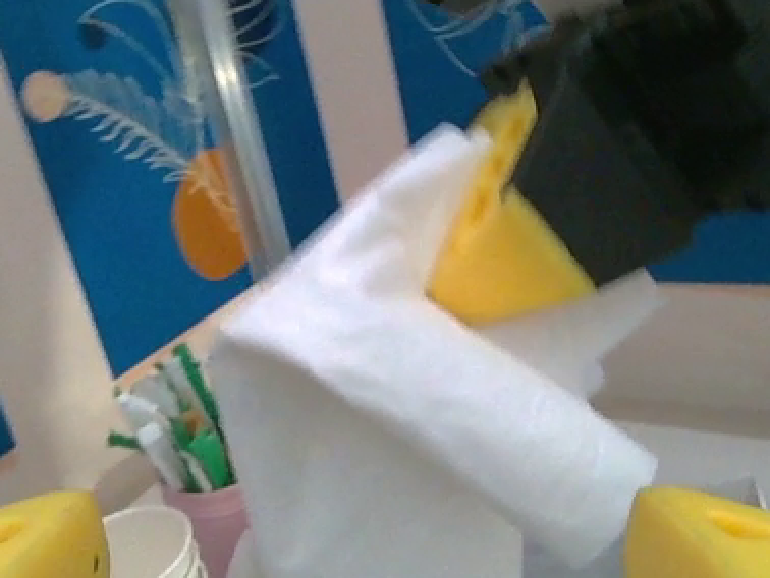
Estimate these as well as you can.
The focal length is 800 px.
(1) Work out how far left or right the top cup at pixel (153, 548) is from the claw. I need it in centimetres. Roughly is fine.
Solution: 12 cm left to line up with the top cup at pixel (153, 548).
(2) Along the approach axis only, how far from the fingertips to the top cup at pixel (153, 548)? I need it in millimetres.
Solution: 281 mm forward.
